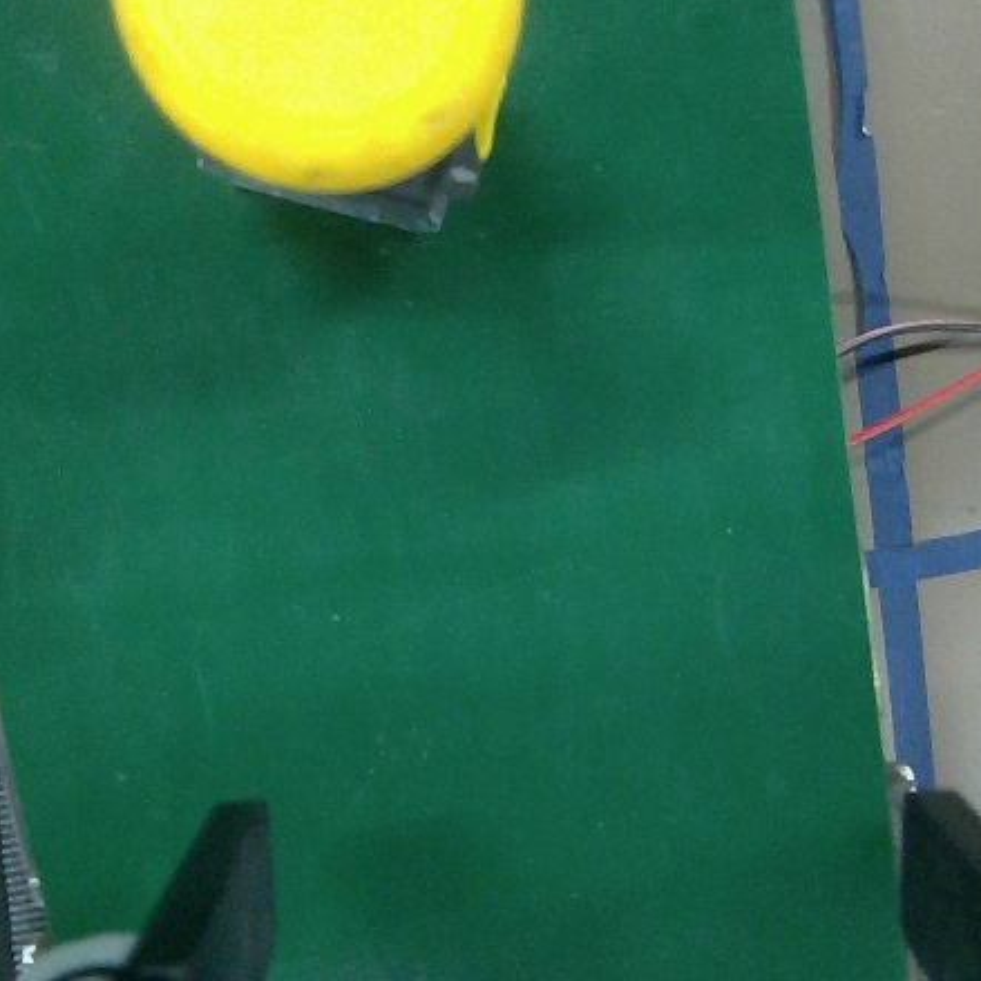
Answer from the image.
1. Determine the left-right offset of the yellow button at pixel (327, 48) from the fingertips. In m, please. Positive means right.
-0.030
